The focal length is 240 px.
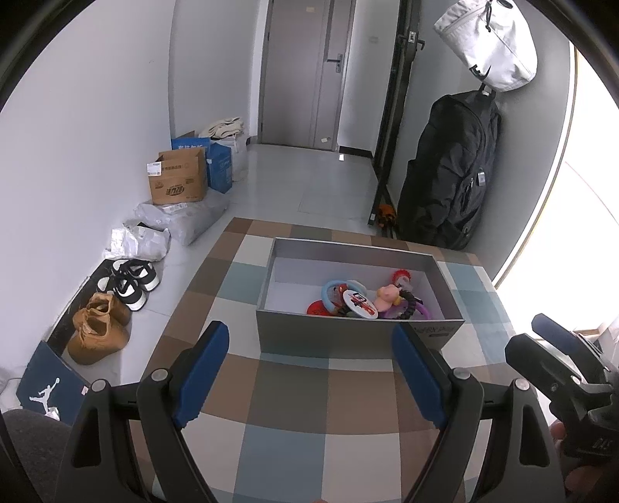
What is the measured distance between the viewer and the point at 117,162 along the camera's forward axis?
673 mm

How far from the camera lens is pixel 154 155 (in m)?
0.897

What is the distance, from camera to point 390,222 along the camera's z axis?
1.137 m

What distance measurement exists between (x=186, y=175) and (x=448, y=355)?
42.72 inches

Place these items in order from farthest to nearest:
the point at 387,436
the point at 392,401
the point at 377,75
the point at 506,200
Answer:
the point at 377,75 → the point at 506,200 → the point at 392,401 → the point at 387,436

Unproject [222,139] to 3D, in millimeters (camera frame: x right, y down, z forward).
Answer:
(-507, -727, 1196)

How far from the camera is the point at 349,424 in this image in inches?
6.30

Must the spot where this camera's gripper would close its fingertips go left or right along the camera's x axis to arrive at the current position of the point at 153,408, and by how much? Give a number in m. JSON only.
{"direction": "left", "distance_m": 0.046}

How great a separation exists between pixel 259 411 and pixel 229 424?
0.027m

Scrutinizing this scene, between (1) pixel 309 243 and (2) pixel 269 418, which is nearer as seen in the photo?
(2) pixel 269 418

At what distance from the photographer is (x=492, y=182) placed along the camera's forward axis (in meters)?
0.418

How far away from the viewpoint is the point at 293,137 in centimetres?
224.1

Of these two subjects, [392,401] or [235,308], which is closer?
[392,401]

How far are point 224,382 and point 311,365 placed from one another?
0.078m

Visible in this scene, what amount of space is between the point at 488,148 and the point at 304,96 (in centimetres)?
215.7

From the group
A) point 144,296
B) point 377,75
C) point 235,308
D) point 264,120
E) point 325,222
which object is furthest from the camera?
point 264,120

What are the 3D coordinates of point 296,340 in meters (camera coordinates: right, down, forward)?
(-0.010, 0.062, 0.188)

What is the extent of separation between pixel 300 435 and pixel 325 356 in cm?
7.7

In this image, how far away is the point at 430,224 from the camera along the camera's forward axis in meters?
0.522

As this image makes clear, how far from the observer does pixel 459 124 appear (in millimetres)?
369

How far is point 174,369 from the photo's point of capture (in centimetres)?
7.0

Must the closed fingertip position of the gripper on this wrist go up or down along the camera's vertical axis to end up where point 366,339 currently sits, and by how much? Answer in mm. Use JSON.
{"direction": "down", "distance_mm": 28}

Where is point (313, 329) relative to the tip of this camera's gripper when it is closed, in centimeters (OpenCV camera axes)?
(0.3, 1.5, 4.7)

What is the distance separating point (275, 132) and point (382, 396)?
256.1 centimetres

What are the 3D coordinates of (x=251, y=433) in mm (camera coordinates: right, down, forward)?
(-44, 130, 147)

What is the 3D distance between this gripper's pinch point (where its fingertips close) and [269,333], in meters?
0.065
